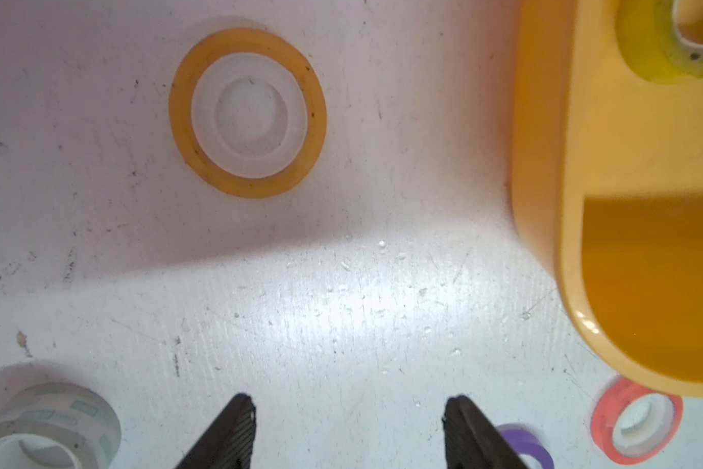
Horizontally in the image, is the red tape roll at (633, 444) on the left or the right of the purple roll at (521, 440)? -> right
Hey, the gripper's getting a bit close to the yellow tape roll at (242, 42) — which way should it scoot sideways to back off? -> right
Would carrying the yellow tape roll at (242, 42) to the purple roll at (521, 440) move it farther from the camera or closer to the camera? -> farther
